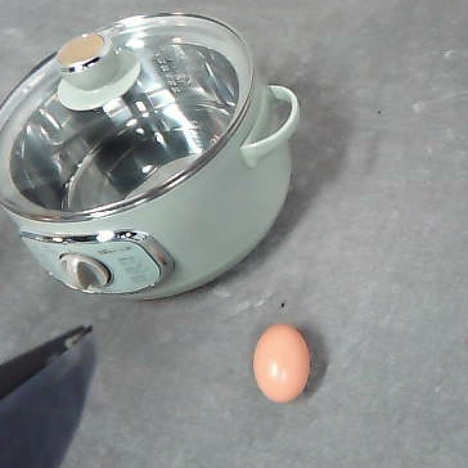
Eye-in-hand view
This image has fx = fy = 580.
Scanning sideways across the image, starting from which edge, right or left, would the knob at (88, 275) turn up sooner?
left
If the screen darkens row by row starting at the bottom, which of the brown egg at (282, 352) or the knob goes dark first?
the brown egg
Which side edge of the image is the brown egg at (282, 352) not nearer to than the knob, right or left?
left
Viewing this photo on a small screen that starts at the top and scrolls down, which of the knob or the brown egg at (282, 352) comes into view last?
the brown egg
